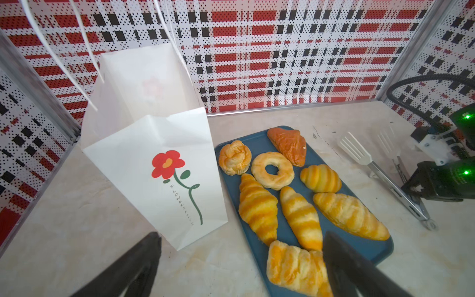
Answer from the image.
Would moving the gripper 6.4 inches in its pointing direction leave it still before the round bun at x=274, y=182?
Yes.
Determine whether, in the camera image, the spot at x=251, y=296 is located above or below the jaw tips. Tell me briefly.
The spot at x=251, y=296 appears below the jaw tips in the camera image.
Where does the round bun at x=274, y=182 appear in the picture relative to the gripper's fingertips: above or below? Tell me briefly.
The round bun at x=274, y=182 appears above the gripper's fingertips in the picture.
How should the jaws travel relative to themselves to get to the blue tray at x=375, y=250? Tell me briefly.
Looks like 10.4 inches right, 8.9 inches down and 5.6 inches forward.
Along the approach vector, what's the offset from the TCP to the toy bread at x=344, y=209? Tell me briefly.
7.2 inches or so.
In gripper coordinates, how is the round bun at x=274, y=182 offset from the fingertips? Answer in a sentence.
In gripper coordinates, the offset from the fingertips to the round bun at x=274, y=182 is 3.2 inches right, 6.0 inches down and 9.8 inches forward.
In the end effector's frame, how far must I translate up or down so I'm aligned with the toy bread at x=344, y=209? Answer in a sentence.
The up/down move of the end effector in its own frame that lines it up with the toy bread at x=344, y=209 is 6.6 inches down.
